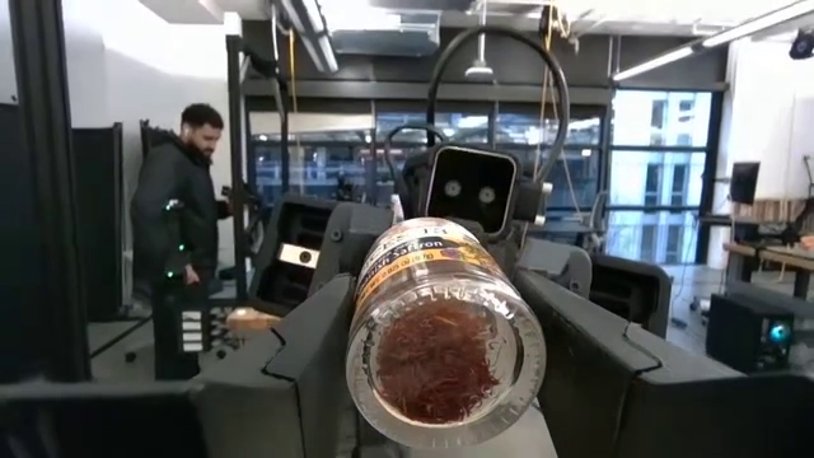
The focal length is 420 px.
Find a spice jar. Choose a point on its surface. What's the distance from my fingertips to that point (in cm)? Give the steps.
Where the fingertips would meet: at (445, 296), depth ≈ 10.9 cm
Spice jar: at (445, 367), depth ≈ 8.4 cm
Forward = object depth - fingertip depth = 8.4 - 10.9 = -2.5 cm
Right of the fingertips ≈ -0.2 cm
Down from the fingertips ≈ 1.0 cm
Distance = √(forward² + right² + down²) = √((-2.5)² + (-0.2)² + 1.0²) = 2.7 cm
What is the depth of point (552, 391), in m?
0.094
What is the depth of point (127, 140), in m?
3.575
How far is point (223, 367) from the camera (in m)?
0.062
